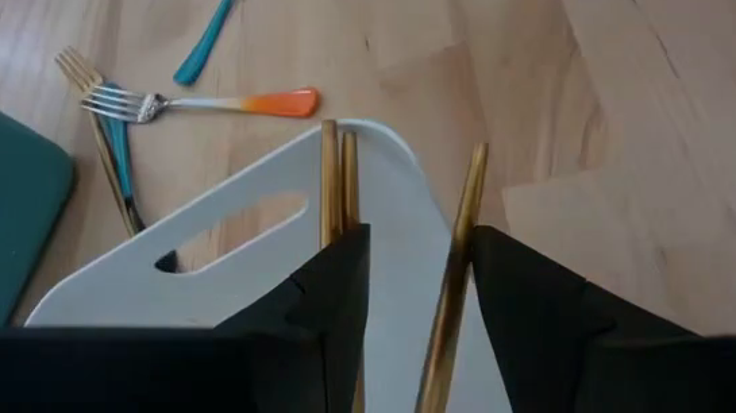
At a constant speed, which of the slim gold utensil @ (x=435, y=383) or the gold fork @ (x=81, y=74) would the camera reach later if heading straight for it?

The gold fork.

A hand reaching in from which edge of the photo is less likely to knock the teal bin @ (x=12, y=165), right or left?

Right.

From the camera's view, does putting your hand on the right side of the orange-handled fork @ (x=123, y=104) and pushing move the orange-handled fork @ (x=123, y=104) toward the slim gold utensil @ (x=435, y=383)?

No.

If a bug swapped left and right in a detector, which object would it wrongly call the right one, the orange-handled fork @ (x=123, y=104) or the slim gold utensil @ (x=435, y=383)?

The orange-handled fork.

If the slim gold utensil @ (x=435, y=383) were moved to exactly where the gold fork @ (x=81, y=74) is, would it look smaller in the photo?

Yes.

If the image is revealed gradually from the bottom up, which of the gold fork @ (x=81, y=74) or the slim gold utensil @ (x=435, y=383) appears first?

The slim gold utensil.

